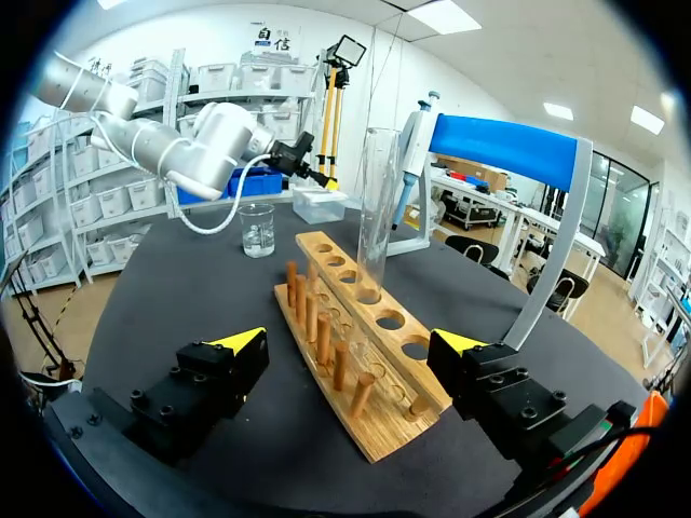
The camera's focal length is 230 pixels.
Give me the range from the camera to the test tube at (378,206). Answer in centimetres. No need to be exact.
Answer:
14 cm
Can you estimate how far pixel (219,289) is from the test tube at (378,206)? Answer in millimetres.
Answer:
268 mm
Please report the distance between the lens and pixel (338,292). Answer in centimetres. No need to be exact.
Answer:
19 cm
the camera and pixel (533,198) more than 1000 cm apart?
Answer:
nope
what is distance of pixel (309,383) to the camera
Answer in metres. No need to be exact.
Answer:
0.19 m
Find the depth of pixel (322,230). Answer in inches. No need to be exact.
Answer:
20 in
